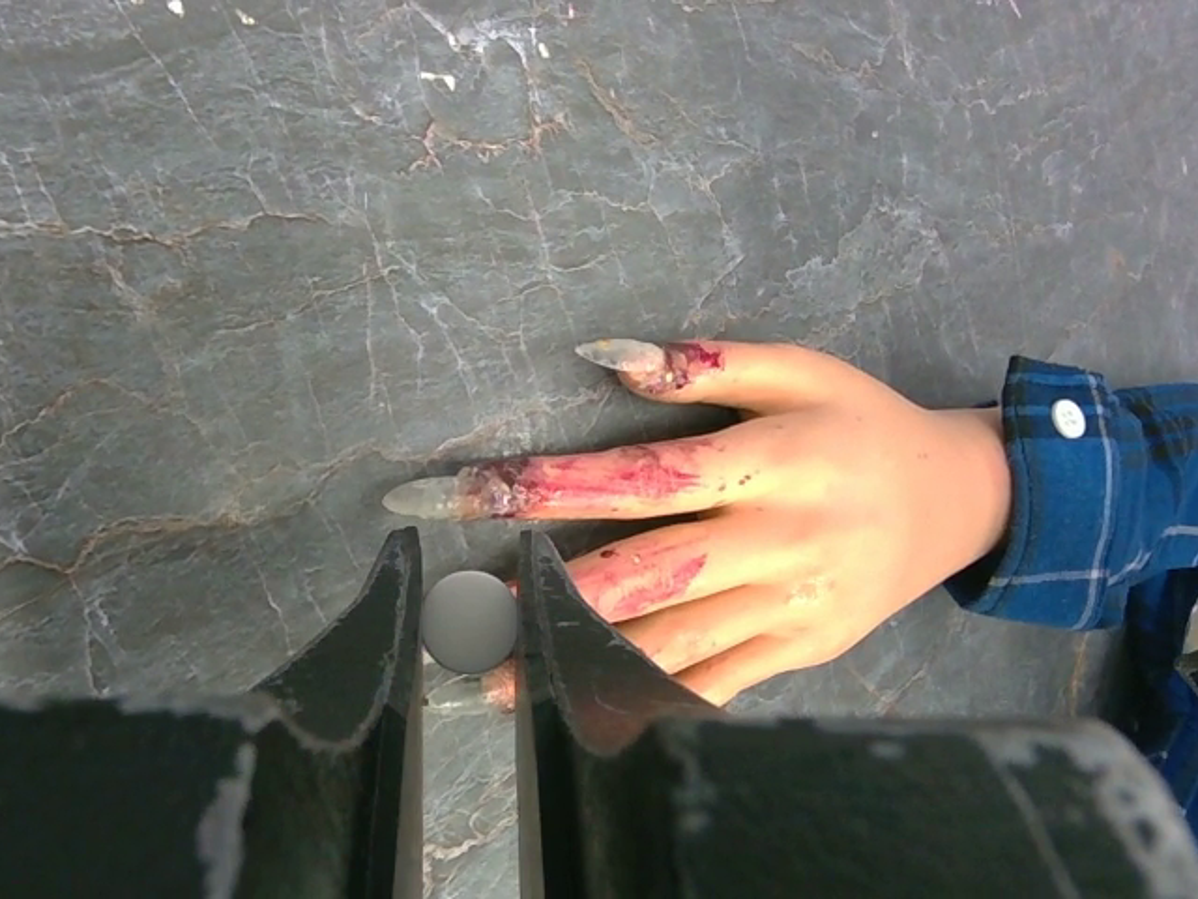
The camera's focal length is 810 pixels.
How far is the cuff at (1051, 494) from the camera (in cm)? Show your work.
True size ~ 8.2 cm
Edge pixels: (1027, 621), (1076, 369)
Size in pixels = sqrt((1076 - 1027)**2 + (621 - 369)**2) = 257 px
Depth = focal length * true size / size in pixels = 810 * 8.2 / 257 = 25.8 cm
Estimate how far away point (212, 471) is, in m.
0.15
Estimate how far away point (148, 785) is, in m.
0.03
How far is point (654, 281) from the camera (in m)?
0.22
